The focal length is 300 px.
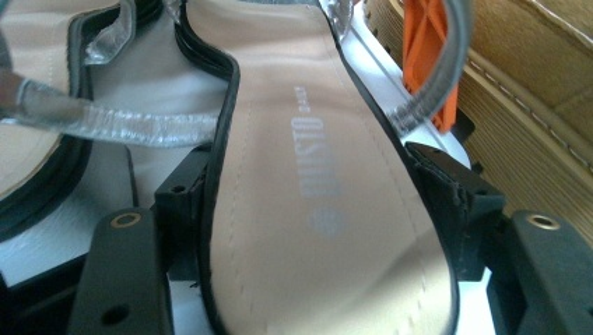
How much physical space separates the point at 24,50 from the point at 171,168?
0.178 ft

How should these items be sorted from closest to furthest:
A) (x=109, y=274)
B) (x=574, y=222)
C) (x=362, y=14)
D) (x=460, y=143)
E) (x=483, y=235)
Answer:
1. (x=109, y=274)
2. (x=483, y=235)
3. (x=574, y=222)
4. (x=460, y=143)
5. (x=362, y=14)

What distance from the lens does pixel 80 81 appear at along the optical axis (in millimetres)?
86

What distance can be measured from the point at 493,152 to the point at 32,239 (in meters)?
0.168

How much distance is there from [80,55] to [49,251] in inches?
2.38

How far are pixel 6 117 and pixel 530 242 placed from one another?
0.397 feet

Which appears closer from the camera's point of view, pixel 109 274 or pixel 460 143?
pixel 109 274

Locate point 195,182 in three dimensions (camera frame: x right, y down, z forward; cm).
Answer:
(-2.5, 0.4, 7.5)

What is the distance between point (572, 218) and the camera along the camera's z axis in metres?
0.110

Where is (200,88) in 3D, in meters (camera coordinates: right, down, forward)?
(-0.048, -0.040, 0.153)

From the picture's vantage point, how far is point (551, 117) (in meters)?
0.114

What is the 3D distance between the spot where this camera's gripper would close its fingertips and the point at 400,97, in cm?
8.0

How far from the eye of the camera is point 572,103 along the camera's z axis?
4.20 inches

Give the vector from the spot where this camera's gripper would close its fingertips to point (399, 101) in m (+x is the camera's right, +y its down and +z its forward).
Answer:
(0.045, -0.037, 0.049)

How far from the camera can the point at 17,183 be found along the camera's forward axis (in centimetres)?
6.3

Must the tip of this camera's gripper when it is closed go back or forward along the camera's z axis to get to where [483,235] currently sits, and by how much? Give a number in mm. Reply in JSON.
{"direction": "back", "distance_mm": 37}

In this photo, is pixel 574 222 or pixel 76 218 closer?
pixel 76 218

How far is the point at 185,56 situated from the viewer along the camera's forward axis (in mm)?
162

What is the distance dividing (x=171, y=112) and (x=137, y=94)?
2.1cm

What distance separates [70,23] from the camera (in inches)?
4.33

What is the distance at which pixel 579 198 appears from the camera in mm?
107

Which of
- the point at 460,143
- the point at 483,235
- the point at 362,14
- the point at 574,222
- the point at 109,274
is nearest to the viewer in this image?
the point at 109,274

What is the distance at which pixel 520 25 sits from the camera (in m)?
0.117

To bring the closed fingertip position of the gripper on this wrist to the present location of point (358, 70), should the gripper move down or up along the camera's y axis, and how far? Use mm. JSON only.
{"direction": "up", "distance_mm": 57}

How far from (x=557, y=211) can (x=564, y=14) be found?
0.231 ft

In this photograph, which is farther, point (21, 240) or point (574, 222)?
point (574, 222)

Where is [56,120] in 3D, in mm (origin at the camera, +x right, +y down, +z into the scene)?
(-59, -12, 74)
